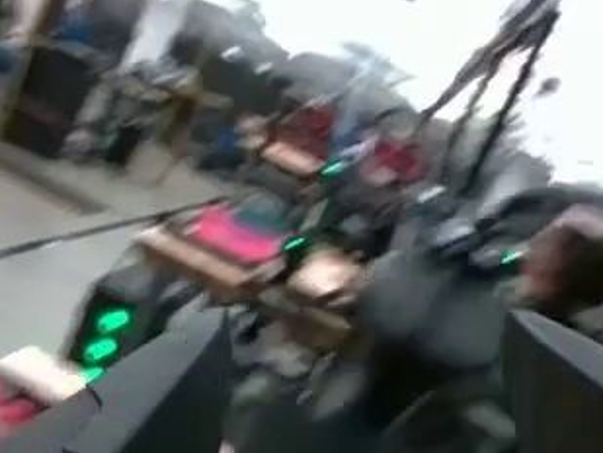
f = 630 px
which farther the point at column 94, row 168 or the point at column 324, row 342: point at column 94, row 168
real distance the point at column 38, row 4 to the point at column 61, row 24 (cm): 21
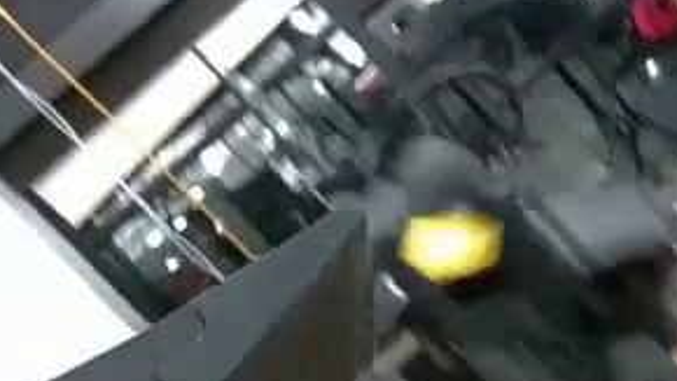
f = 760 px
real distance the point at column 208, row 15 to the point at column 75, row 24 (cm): 55
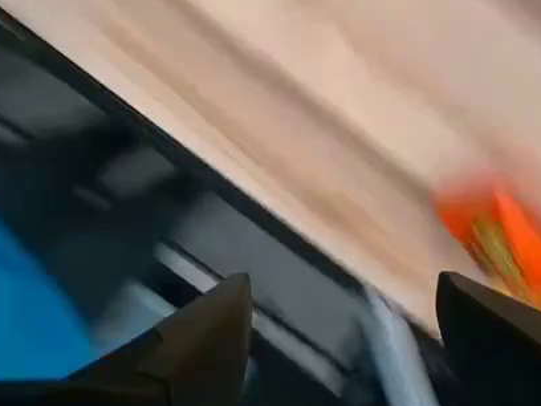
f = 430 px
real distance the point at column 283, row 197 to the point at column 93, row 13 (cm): 16
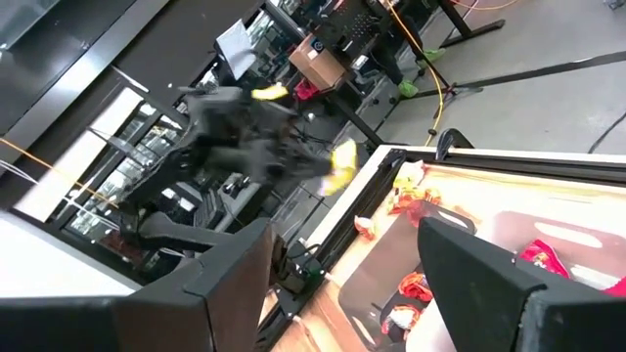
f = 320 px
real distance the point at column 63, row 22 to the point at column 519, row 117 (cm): 358
